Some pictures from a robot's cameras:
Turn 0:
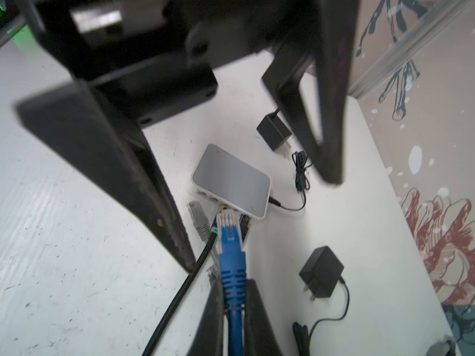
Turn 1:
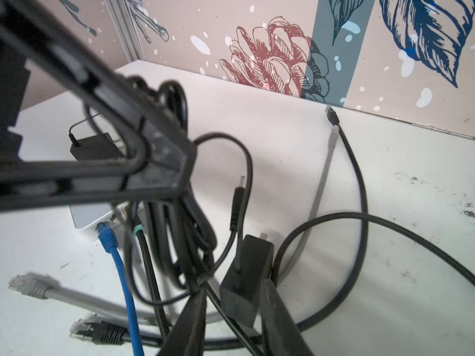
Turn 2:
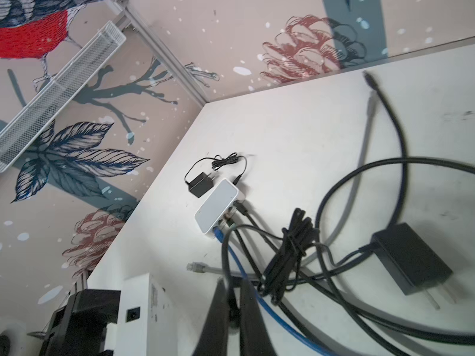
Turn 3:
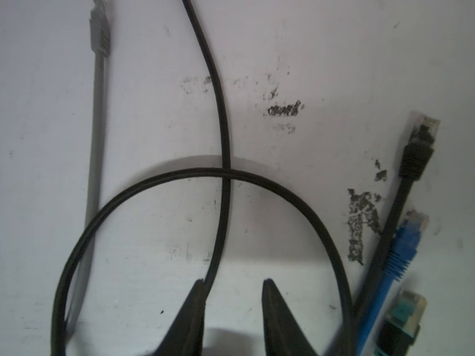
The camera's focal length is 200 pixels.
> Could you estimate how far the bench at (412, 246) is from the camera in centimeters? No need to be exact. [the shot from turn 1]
roughly 20 cm
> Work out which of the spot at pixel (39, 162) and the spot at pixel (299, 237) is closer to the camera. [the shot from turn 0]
the spot at pixel (39, 162)
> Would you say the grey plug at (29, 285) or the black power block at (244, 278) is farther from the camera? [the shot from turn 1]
the grey plug
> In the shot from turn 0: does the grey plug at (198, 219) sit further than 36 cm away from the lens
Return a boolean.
false
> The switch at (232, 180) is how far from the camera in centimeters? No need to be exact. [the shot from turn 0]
roughly 26 cm
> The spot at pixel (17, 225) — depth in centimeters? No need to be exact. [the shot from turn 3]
roughly 14 cm
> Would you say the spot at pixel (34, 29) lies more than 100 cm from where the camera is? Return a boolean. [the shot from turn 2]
false
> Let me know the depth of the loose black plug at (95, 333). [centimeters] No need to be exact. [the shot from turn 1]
roughly 16 cm
